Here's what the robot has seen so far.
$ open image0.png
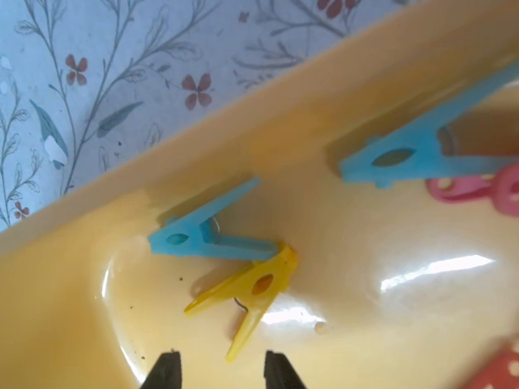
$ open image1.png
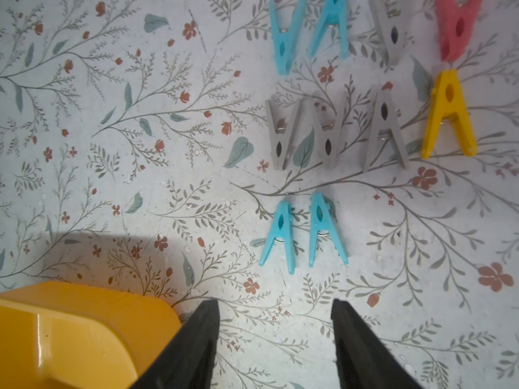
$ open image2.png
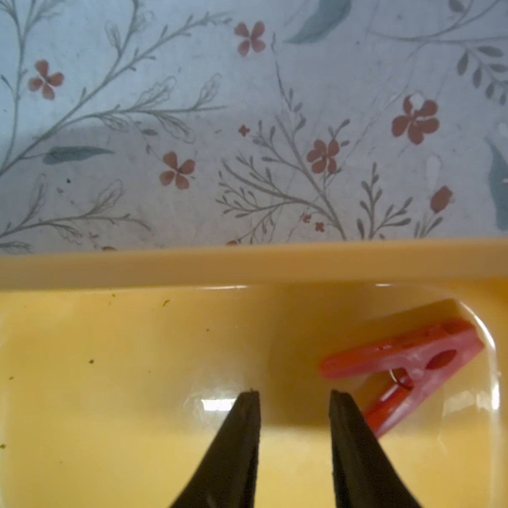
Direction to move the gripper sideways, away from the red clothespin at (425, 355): left.
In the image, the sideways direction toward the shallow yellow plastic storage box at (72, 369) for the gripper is left.
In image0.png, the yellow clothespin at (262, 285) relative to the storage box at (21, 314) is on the right.
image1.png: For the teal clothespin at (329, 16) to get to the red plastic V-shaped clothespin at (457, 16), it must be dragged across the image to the right.
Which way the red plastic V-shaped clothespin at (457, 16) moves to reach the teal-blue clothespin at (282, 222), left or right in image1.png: left.
